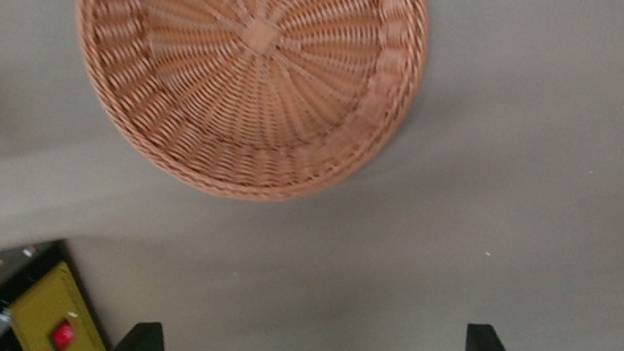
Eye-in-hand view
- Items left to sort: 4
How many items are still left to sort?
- 4 items
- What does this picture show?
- It shows an empty round woven basket on a plain grey surface, with a yellow and black object with a red part at the lower left.
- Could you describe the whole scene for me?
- A round, brownish-orange woven basket sits empty on a smooth grey surface, partly cut off by the top of the picture. In the lower left corner is part of a yellow and black object with a red piece on it. Two dark gripper tips poke in at the bottom edge.
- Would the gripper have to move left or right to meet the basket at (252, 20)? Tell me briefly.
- Relative to the end effector, the basket at (252, 20) falls on the left.
